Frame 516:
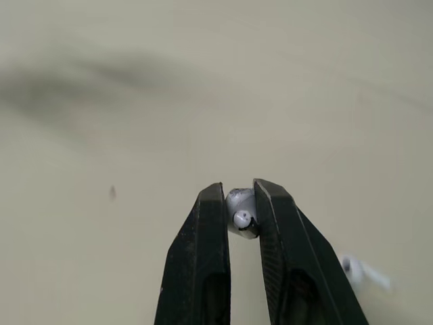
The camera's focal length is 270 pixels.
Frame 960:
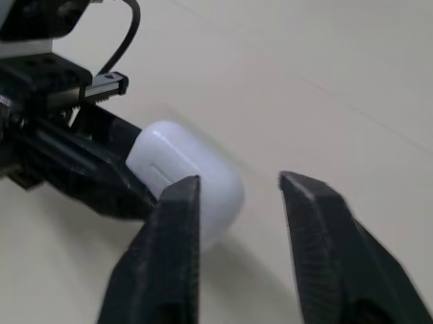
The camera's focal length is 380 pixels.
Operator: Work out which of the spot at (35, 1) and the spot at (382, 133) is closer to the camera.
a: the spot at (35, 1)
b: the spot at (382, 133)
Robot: a
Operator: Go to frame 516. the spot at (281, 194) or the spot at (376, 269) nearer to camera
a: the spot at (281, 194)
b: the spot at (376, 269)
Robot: a
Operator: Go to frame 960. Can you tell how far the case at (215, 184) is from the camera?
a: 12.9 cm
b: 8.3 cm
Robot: a
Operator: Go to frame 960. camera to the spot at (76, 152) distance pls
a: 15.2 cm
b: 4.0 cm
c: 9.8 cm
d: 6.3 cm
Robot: a
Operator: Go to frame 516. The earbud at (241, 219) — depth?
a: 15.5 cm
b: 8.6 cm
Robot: b
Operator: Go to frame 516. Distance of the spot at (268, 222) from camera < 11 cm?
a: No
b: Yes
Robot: b
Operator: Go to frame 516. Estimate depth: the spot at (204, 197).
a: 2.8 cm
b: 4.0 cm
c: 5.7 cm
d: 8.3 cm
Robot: d
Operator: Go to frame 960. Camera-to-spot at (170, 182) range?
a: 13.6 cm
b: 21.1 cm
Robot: a
